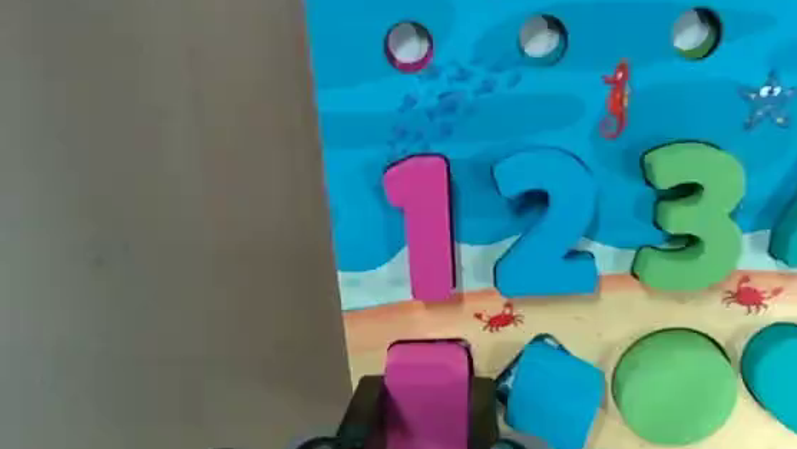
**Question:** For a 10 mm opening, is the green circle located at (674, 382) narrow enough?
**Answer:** no

